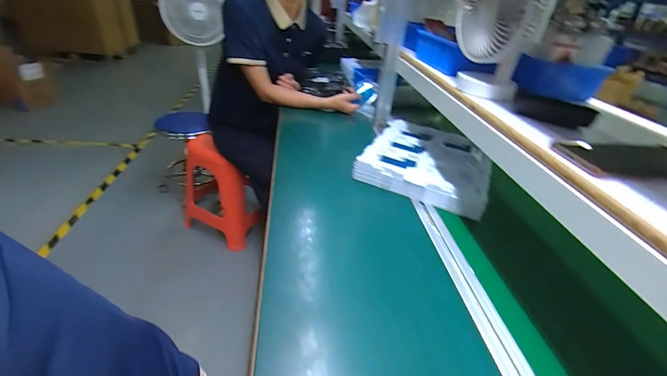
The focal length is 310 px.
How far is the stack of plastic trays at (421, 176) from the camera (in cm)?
77.4
